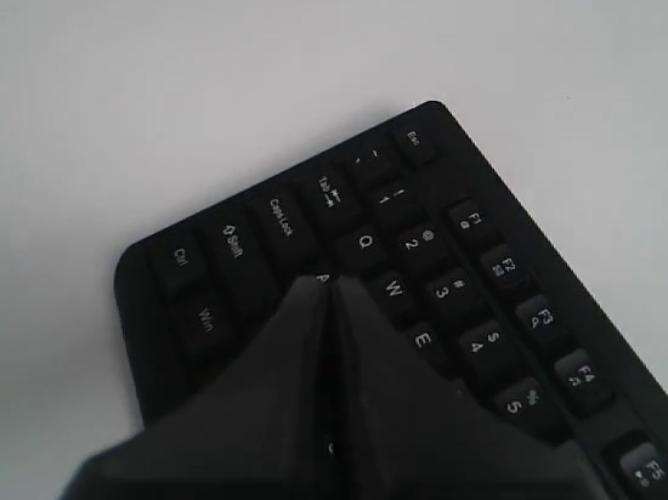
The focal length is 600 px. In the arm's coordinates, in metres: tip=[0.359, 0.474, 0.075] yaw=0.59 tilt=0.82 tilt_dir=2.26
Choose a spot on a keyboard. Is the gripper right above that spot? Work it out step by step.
Keyboard: pixel (479, 283)
Spot straight below the gripper: (343, 403)
Error right in the picture ≈ 0.045 m
Error up in the picture ≈ 0.035 m
Picture right, in the arm's axes = (cos(yaw), sin(yaw)) = (cos(0.59), sin(0.59)) = (0.831, 0.556)
Picture up, in the arm's axes = (-sin(yaw), cos(yaw)) = (-0.556, 0.831)
Move = error right × picture right + error up × picture up = 0.045 × (0.831, 0.556) + 0.035 × (-0.556, 0.831) = (0.018, 0.054) m
Goal = tip + move = (0.359, 0.474) + (0.018, 0.054) = (0.377, 0.528) m
Length of the move = √(0.018² + 0.054²) = 0.057 m
Lined up (within 0.02 m)? 0.057 ≥ 0.02, so no
